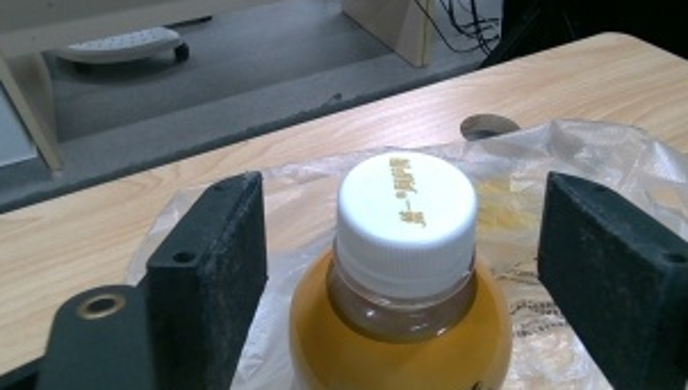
Query: i need the depth for the spot at pixel (611, 286)
Result: ~3.2 in
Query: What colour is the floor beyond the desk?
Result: Grey
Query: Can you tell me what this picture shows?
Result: A bottle of orange-brown liquid with a white cap stands on a clear plastic bag on a wooden desk, between the two dark jaws of a gripper.
Query: At what distance from the camera does the bottle at pixel (399, 306) appear?
Result: ~4.1 in
Query: Farther one, the spot at pixel (365, 55) or the spot at pixel (156, 137)?
Result: The spot at pixel (365, 55)
Query: The spot at pixel (579, 140) — depth?
Result: ~9.6 in
